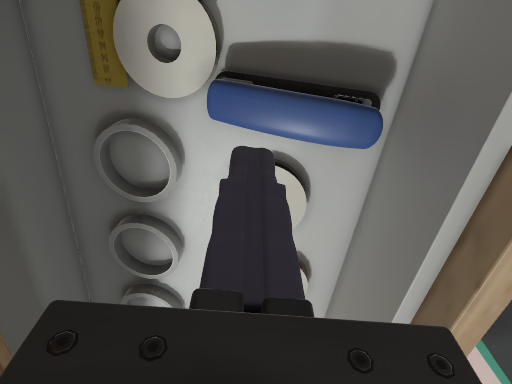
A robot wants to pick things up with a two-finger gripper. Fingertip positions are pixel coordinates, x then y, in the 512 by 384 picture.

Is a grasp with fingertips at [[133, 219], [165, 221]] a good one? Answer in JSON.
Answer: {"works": false, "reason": "too_narrow"}

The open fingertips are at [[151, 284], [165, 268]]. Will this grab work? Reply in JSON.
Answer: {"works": false, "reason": "finger_hits_object"}

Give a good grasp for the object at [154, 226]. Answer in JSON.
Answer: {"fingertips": [[165, 254], [186, 267]]}

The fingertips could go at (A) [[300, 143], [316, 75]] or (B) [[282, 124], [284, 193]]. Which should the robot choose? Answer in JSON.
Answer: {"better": "A", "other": "finger_hits_object"}

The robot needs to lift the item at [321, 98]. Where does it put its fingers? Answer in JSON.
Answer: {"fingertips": [[286, 141], [298, 72]]}

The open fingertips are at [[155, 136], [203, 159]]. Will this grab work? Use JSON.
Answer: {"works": false, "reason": "finger_hits_object"}

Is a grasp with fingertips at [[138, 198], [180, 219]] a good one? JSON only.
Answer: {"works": false, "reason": "finger_hits_object"}

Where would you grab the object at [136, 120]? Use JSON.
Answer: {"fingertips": [[157, 176], [178, 196]]}

